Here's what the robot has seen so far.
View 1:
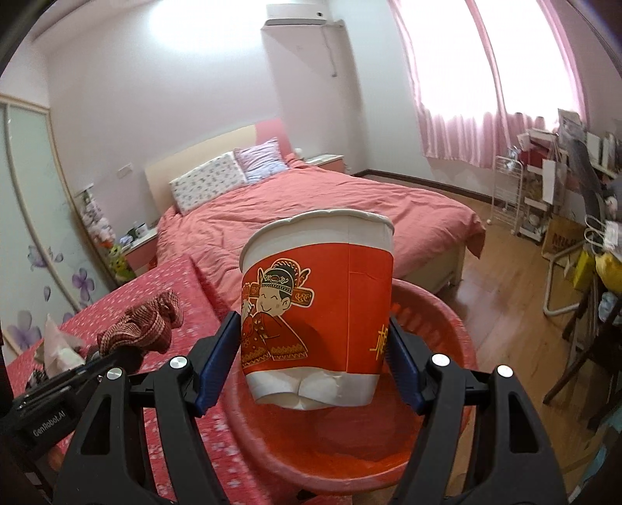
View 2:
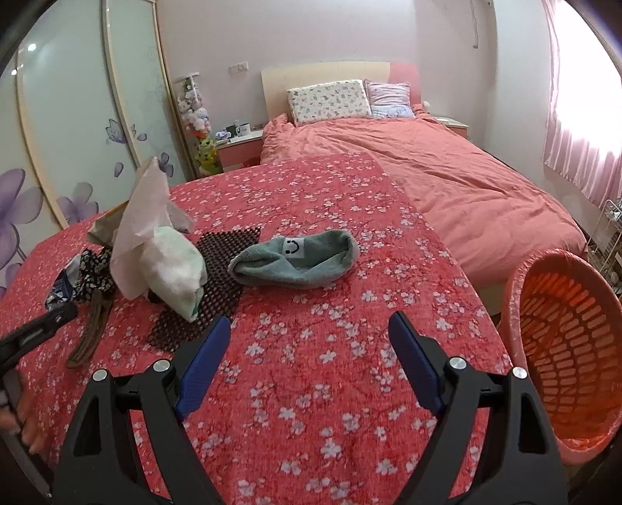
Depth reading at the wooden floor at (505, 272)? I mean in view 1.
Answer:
About 1.06 metres
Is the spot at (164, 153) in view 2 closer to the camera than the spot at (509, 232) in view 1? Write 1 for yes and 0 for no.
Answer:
0
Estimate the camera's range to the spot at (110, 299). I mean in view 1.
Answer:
About 0.43 metres
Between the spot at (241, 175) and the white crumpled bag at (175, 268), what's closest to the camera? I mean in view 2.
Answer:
The white crumpled bag at (175, 268)
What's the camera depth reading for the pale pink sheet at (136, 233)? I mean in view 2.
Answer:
About 0.15 metres
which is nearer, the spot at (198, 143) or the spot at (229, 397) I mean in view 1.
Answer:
The spot at (229, 397)
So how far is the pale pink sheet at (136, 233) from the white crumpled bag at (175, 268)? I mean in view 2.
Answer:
About 0.04 metres
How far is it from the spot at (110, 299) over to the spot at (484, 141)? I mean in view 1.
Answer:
About 2.37 metres
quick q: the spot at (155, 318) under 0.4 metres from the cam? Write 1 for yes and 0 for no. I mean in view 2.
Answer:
1
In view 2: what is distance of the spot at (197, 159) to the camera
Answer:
About 1.92 metres
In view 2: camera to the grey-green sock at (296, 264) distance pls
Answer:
About 0.20 metres
